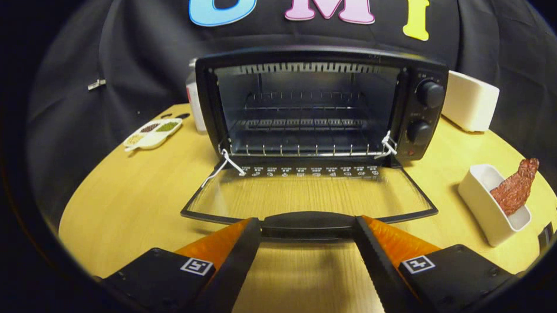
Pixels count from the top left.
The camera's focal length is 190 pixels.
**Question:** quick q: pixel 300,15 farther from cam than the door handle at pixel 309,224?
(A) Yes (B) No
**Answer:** (A) Yes

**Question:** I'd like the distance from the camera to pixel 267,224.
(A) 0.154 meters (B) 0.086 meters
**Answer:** (A) 0.154 meters

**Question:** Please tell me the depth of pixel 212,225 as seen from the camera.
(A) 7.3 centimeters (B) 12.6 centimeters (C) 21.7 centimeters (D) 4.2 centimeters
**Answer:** (C) 21.7 centimeters

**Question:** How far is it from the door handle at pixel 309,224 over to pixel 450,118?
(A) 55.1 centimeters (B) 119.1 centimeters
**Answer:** (A) 55.1 centimeters

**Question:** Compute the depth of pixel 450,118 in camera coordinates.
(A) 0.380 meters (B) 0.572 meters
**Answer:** (A) 0.380 meters

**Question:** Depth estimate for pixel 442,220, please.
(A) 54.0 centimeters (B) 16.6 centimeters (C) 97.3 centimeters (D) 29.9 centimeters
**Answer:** (B) 16.6 centimeters

